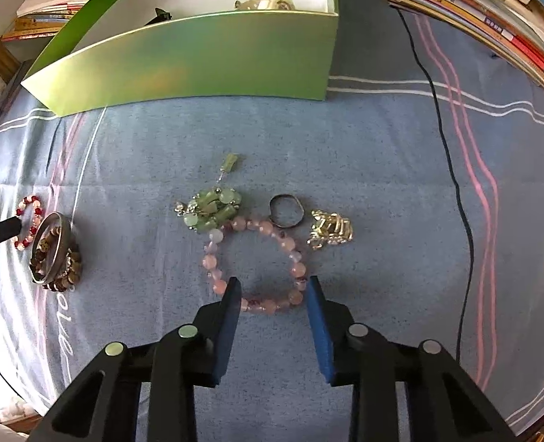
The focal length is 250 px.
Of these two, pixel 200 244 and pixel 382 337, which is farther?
pixel 200 244

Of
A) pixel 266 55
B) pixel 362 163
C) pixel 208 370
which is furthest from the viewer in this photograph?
pixel 362 163

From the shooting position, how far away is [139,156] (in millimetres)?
161

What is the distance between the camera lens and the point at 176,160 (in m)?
0.158

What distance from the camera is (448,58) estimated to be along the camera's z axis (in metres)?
0.163

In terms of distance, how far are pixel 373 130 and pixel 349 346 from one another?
0.455ft

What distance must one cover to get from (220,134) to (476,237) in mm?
191

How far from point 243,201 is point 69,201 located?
153 mm

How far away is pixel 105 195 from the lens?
0.156 metres

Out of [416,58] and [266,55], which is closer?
[266,55]

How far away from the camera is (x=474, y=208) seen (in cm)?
13.4

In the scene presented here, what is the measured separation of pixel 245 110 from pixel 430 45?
20.6 cm

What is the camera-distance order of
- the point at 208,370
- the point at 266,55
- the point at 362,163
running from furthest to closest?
the point at 362,163
the point at 266,55
the point at 208,370

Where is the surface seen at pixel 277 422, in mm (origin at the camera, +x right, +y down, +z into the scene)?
(3, 121, 113)

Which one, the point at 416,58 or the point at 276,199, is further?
the point at 416,58

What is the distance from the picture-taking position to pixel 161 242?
145 millimetres

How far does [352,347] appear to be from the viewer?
0.233 feet

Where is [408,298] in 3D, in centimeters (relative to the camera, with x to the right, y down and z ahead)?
(8.0, 4.5, 12.6)

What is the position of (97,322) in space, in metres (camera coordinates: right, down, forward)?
(-0.124, 0.072, 0.134)

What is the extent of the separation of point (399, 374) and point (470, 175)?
156mm

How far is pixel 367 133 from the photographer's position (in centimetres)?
15.3

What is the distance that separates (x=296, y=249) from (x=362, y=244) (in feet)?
0.125

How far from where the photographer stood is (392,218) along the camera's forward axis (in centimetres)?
13.8
